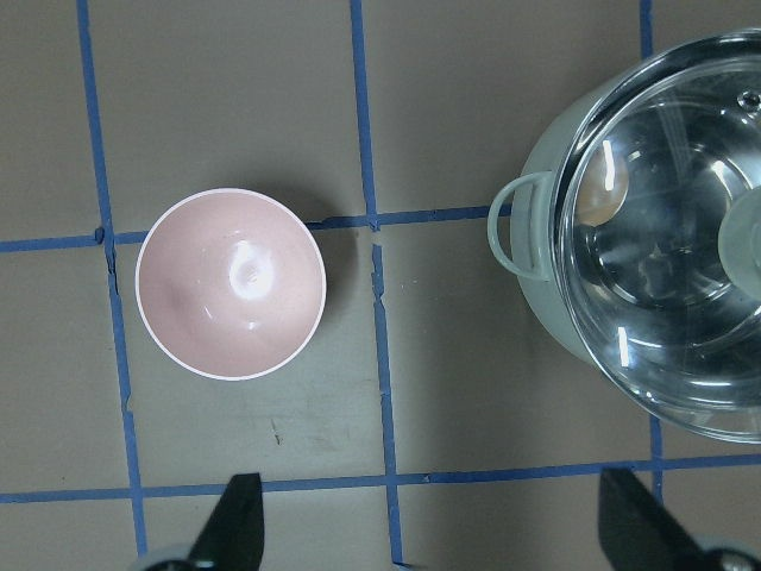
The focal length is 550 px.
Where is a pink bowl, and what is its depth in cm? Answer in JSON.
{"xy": [231, 288], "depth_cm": 48.6}
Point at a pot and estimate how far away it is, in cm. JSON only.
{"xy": [635, 262], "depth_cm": 44.1}
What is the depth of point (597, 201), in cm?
42.8
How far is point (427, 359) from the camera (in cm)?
49.3
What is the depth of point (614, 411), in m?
0.49
